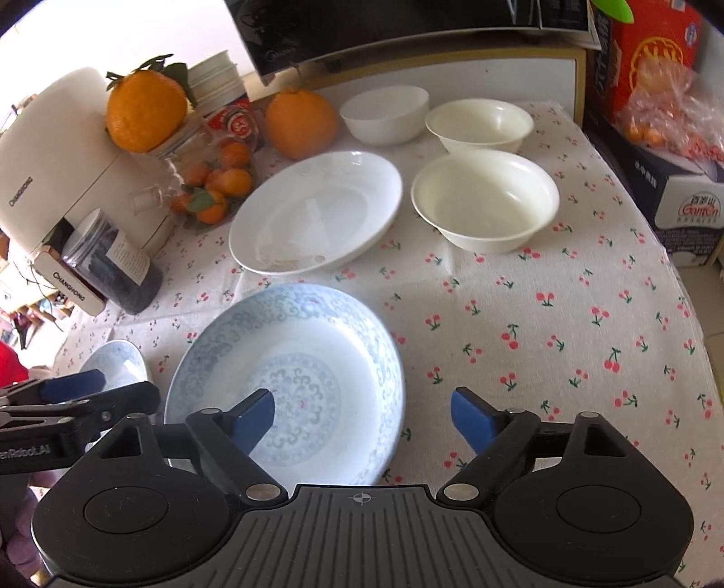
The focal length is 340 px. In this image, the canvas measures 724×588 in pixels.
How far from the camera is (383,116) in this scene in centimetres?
38.9

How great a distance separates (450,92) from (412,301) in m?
0.355

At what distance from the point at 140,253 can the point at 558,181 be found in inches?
18.18

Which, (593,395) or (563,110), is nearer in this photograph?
(593,395)

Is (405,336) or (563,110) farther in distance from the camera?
(563,110)

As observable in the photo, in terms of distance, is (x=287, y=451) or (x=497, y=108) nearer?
(x=287, y=451)

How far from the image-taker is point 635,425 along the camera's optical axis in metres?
0.151

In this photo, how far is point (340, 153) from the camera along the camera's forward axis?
33.9 centimetres

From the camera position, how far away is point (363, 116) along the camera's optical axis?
0.383 m

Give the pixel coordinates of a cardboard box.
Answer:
[683, 204]

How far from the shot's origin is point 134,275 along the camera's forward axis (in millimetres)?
316

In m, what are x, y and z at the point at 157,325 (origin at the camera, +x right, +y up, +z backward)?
(-0.220, -0.015, -0.314)

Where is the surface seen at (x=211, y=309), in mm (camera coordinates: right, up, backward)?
(-145, 3, -300)

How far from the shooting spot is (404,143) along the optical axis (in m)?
0.373

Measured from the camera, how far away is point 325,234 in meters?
0.311

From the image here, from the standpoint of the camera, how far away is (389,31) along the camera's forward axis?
0.302m

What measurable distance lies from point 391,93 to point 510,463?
0.450 meters

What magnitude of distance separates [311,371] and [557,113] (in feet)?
1.421
